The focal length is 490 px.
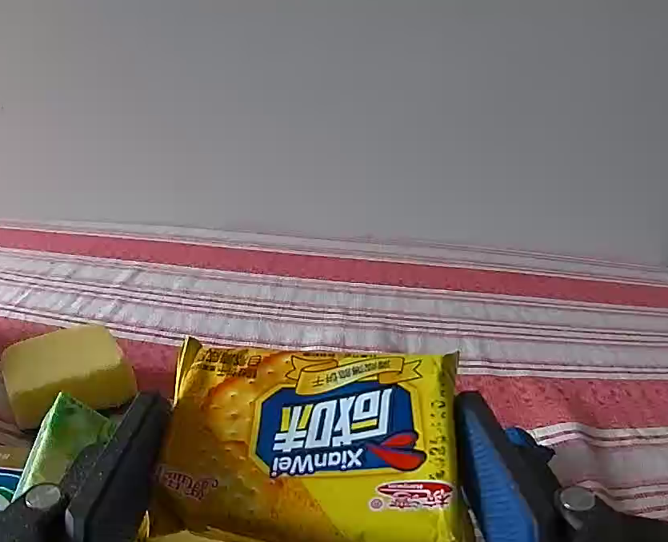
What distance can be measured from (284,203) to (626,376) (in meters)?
0.34

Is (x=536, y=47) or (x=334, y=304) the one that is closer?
(x=334, y=304)

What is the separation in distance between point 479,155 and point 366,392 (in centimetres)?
38.8

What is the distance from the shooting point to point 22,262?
0.38m

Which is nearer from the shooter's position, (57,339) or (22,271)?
(57,339)

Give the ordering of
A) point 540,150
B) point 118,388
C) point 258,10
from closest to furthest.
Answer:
point 118,388 < point 258,10 < point 540,150

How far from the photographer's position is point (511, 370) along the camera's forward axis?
0.29m

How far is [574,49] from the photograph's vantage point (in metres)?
0.40

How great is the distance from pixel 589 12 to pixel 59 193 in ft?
1.89

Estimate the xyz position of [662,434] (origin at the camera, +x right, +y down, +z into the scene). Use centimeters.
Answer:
(19.4, 9.5, 23.0)

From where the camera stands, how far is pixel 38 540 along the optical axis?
0.06m

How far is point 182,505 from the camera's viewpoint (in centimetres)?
9.4

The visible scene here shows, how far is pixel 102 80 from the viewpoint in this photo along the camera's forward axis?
1.364 feet

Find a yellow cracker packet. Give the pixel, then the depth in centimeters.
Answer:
(326, 447), 9.8 centimeters

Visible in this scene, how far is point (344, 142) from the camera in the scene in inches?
17.47

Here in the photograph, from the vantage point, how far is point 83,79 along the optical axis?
16.32 inches

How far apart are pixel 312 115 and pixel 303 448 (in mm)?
380

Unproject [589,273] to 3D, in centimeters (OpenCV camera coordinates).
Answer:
(25.4, 0.3, 44.3)
